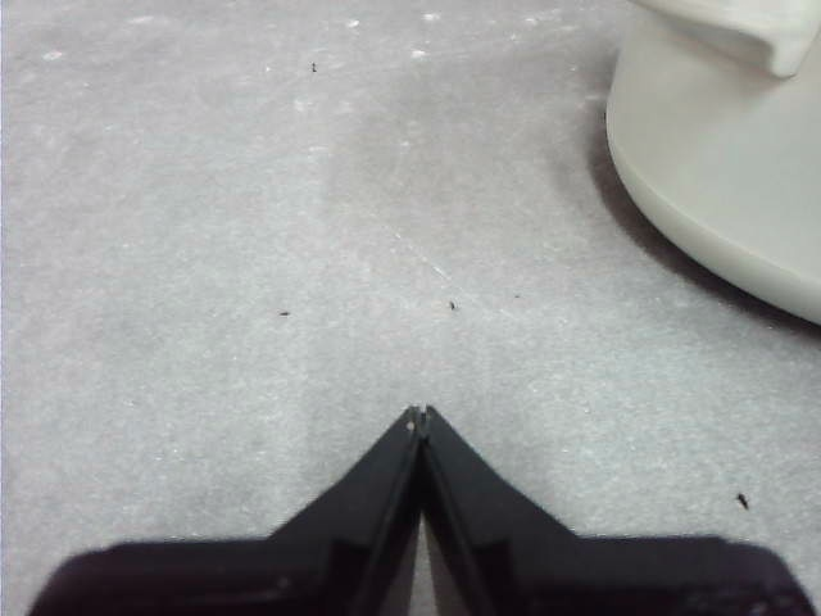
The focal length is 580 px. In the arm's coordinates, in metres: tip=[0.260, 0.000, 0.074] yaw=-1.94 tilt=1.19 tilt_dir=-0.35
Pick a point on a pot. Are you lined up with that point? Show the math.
Pot: pixel (720, 166)
Where the gripper would land if lowered straight down: (430, 554)
Gap right in the picture ≈ 0.105 m
Gap up in the picture ≈ 0.105 m
Picture right, in the arm's axes = (cos(yaw), sin(yaw)) = (cos(-1.94), sin(-1.94)) = (-0.361, -0.933)
Picture up, in the arm's axes = (-sin(yaw), cos(yaw)) = (0.933, -0.361)
Move = gap right × picture right + gap up × picture up = 0.105 × (-0.361, -0.933) + 0.105 × (0.933, -0.361) = (0.060, -0.136) m
New position = tip + move = (0.260, 0.000) + (0.060, -0.136) = (0.320, -0.136) m
Length of the move = √(0.060² + (-0.136)²) = 0.149 m
Lined up (within 0.02 m)? 0.149 ≥ 0.02, so no
